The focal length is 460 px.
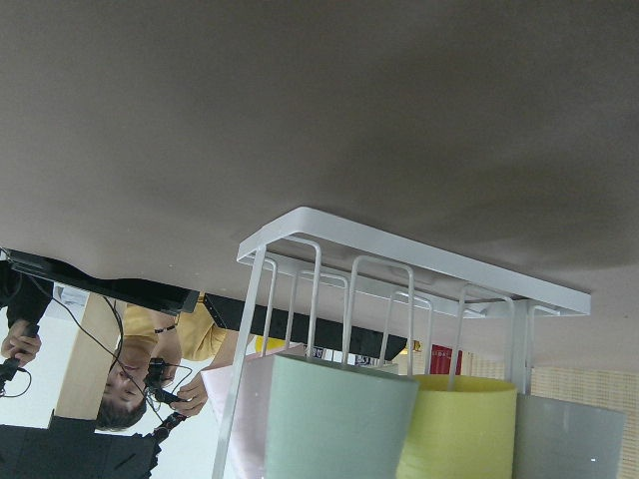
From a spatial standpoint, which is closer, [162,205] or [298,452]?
[298,452]

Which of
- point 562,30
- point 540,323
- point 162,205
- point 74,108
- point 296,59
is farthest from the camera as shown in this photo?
point 540,323

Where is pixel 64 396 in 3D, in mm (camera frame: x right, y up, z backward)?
(-623, -377, -1129)

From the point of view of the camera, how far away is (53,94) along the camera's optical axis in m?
0.173

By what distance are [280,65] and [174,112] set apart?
0.057 meters

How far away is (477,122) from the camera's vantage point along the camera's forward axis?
0.474 feet

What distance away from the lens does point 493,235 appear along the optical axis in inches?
9.50

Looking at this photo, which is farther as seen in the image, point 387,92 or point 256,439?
point 256,439

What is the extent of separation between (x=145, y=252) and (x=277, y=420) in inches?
11.74

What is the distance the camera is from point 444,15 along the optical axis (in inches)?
4.14

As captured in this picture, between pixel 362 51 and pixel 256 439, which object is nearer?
pixel 362 51

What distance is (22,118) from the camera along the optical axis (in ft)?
0.653

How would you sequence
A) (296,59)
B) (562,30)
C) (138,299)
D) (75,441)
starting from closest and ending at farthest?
(562,30)
(296,59)
(138,299)
(75,441)

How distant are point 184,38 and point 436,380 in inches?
10.13

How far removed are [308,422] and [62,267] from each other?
1.819 feet

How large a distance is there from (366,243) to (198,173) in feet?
0.319

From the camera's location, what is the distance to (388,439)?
0.210 m

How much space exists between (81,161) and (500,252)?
0.768 ft

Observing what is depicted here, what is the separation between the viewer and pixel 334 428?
0.203m

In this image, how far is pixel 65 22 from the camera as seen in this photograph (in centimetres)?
13.0

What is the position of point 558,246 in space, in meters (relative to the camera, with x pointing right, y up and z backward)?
(0.125, -0.002, -0.243)

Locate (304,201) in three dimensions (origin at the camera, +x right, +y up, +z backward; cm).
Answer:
(-0.8, 2.1, -23.9)

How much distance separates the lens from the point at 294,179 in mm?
213
